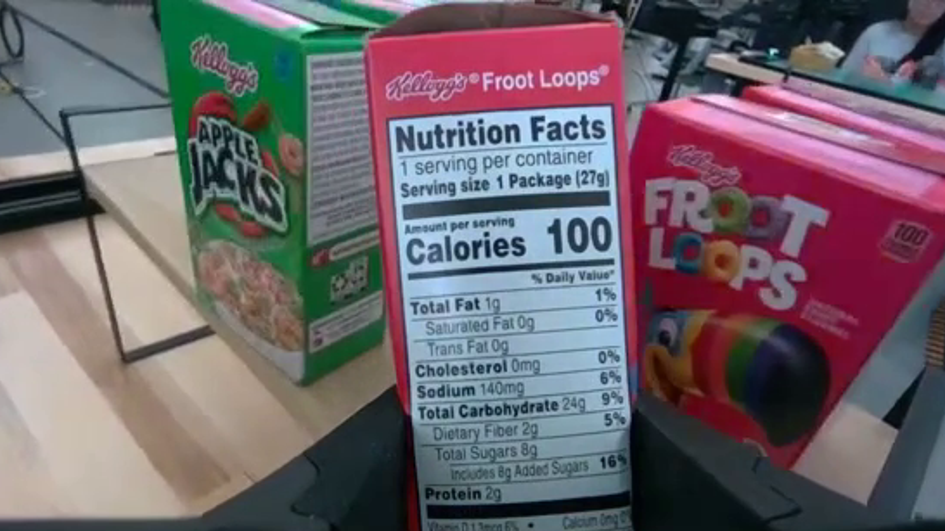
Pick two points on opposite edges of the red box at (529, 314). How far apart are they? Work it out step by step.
Actual span ~ 4.1 cm
Opposite edges: (388, 321), (632, 309)
Span in pixels = sqrt((632 - 388)**2 + (321 - 309)**2) = 244 px
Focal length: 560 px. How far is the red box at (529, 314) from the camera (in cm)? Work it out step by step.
Distance = focal length * actual span / span in pixels = 560 * 4.1 / 244 = 9.4 cm
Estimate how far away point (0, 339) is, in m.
0.409
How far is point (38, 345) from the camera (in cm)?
41.2
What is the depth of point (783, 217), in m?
0.125
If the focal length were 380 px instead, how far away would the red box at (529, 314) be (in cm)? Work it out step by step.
Distance = focal length * actual span / span in pixels = 380 * 4.1 / 244 = 6.4 cm
